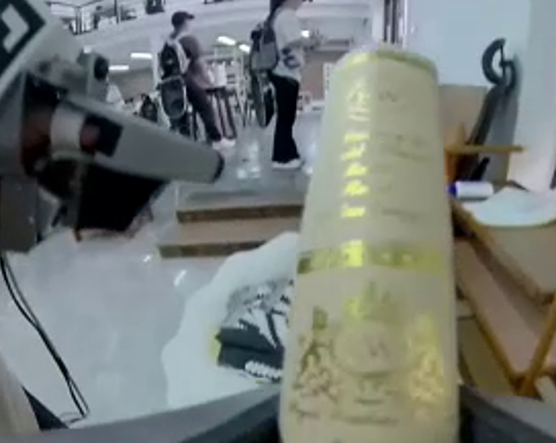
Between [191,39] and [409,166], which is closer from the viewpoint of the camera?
[409,166]

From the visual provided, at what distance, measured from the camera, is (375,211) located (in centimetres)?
8.7

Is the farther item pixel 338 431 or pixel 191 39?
pixel 191 39

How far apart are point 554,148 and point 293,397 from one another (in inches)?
59.39

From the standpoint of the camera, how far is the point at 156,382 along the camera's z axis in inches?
48.11

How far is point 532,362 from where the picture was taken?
41.1 cm

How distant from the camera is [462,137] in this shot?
3.977 ft

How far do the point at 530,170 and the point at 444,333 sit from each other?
1.422 meters

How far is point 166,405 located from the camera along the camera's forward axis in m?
1.113

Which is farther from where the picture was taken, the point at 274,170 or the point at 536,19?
the point at 274,170

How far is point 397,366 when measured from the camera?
6.8 centimetres

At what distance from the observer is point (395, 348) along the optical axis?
0.069 m

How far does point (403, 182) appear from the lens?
9.0cm

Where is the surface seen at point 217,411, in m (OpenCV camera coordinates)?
(-0.020, 0.052, 0.082)

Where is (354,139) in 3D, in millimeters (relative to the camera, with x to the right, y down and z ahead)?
(25, -28, 101)

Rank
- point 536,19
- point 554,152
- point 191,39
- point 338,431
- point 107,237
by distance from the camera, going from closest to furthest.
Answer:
point 338,431 < point 536,19 < point 554,152 < point 107,237 < point 191,39

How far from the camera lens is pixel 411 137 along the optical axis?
0.096 metres

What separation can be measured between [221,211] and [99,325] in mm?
1105

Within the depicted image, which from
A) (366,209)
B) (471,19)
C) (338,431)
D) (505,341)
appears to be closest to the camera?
(338,431)

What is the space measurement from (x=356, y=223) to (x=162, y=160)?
0.147 meters

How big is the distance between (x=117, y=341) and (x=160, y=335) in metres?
0.230

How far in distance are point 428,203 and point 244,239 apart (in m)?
1.985

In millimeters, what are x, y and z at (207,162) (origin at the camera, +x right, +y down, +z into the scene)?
(-47, -38, 210)
